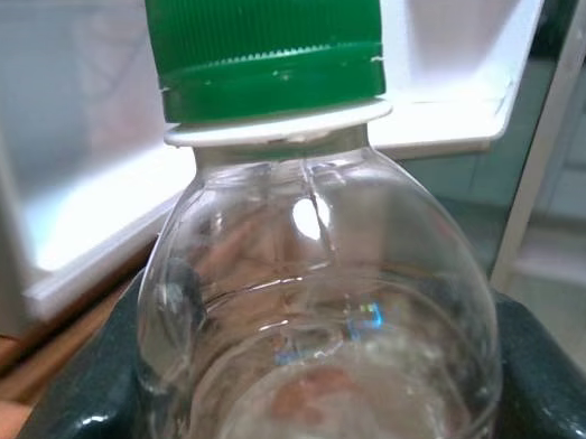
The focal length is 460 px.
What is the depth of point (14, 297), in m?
0.326
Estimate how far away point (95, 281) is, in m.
0.393
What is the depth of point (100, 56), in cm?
60.3
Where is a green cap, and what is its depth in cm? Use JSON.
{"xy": [250, 44], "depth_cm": 5.6}
